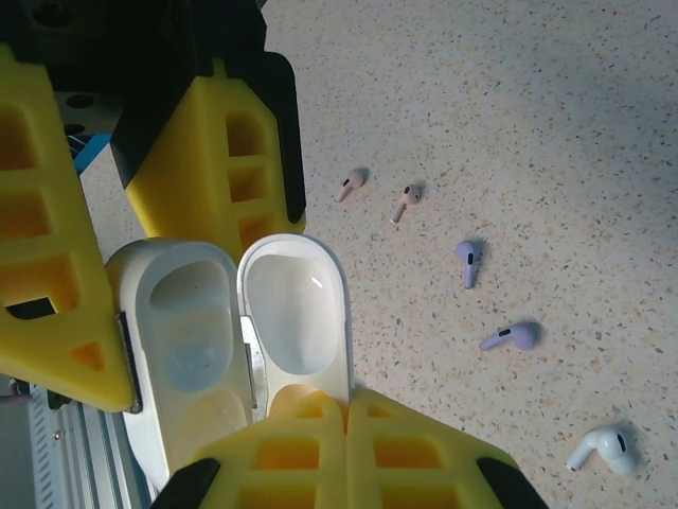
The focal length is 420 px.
Input: From the camera's point of view, which is nearer: the white earbud at pixel [604, 448] or the pale pink earbud at pixel [350, 182]? Answer in a sentence.
Output: That would be the white earbud.
Input: From the camera's point of view, which is nearer: the open lid at pixel [297, 302] or the purple earbud at pixel [467, 260]? Answer in a sentence.
Output: That would be the open lid.
Input: From the camera's point of view, which is nearer: the point at [295, 65] or the point at [591, 352]? Answer in a sentence.
Output: That would be the point at [591, 352].
Input: From the camera's point of view, which is nearer: the point at [602, 215] or the point at [586, 467]? Answer in a sentence.
Output: That would be the point at [586, 467].
Input: From the camera's point of view, which is nearer: the point at [461, 420] or the point at [334, 282]? Answer in a sentence.
Output: That would be the point at [334, 282].
Input: Is the point at [629, 99] less than 60 centimetres away from where the picture was taken? True or false?
Output: true
